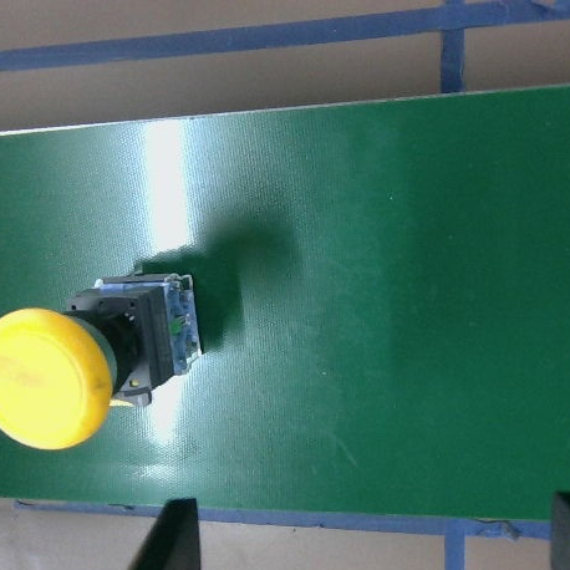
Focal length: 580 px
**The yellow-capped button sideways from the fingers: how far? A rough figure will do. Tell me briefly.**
Approximately 9 centimeters left.

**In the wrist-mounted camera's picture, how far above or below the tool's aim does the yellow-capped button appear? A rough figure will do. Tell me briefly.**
4 centimeters up.

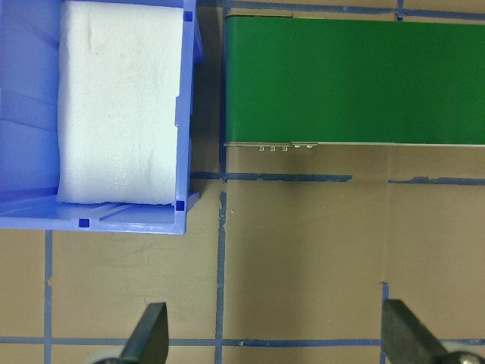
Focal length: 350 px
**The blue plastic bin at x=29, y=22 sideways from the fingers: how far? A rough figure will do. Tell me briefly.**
Approximately 25 centimeters left.

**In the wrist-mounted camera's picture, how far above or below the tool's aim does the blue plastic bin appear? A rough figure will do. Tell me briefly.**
21 centimeters up.

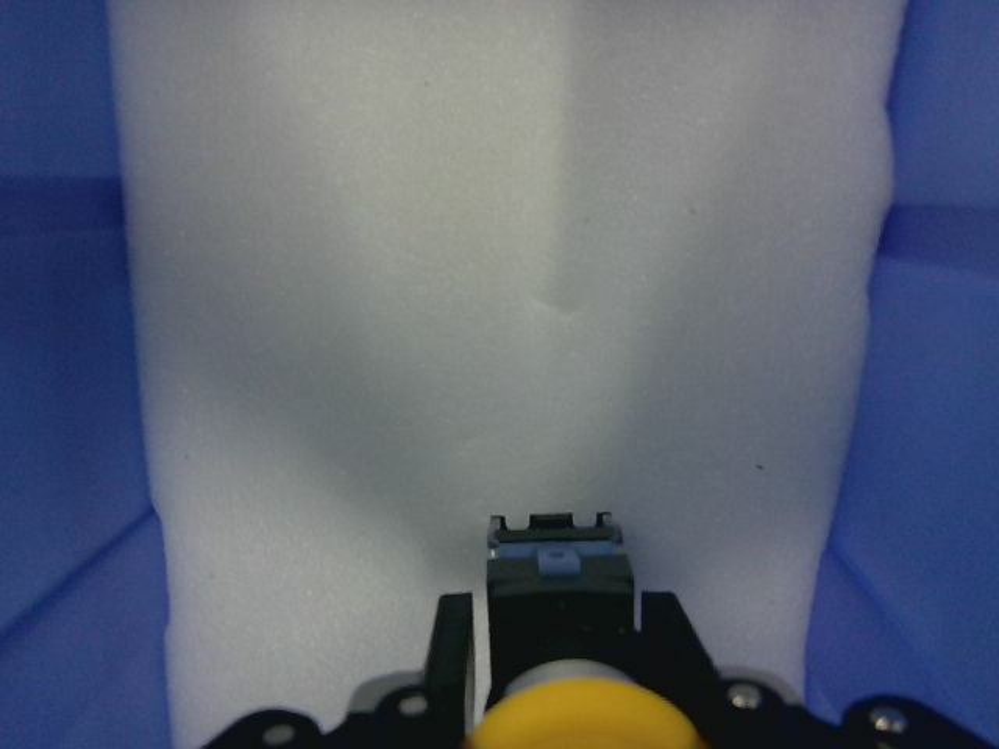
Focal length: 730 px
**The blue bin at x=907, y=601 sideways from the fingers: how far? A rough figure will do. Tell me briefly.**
Approximately 7 centimeters right.

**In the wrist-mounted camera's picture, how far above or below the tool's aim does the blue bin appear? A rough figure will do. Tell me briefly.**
1 centimeter up.

